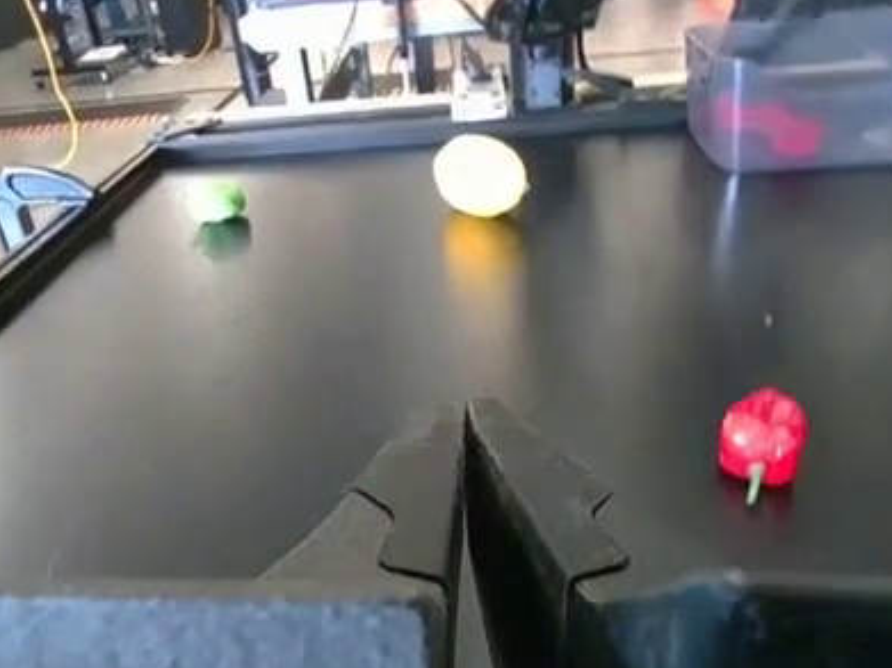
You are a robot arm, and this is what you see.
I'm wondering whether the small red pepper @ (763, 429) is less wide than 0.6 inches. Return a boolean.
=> false
